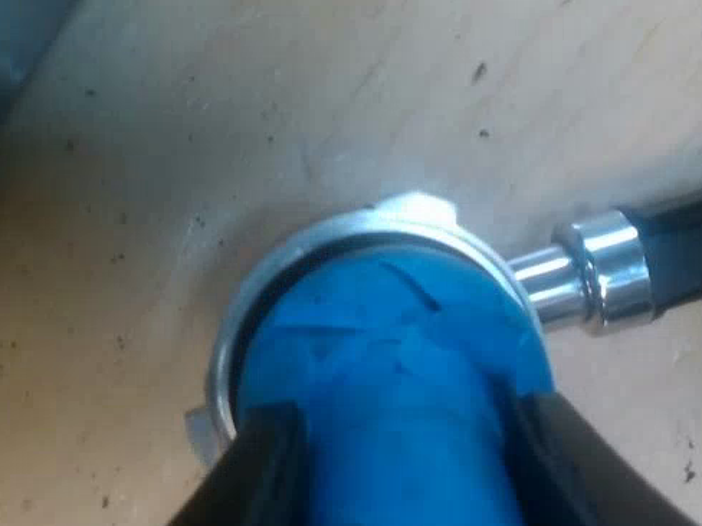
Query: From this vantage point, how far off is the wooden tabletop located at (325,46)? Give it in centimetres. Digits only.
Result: 18.5
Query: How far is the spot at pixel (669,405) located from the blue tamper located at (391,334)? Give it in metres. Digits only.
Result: 0.109
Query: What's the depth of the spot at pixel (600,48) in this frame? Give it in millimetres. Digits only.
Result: 196
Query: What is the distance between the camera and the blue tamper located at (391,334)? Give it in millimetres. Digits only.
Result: 119
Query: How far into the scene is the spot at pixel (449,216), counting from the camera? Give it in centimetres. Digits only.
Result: 19.0
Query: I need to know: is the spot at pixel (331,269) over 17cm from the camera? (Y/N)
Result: N
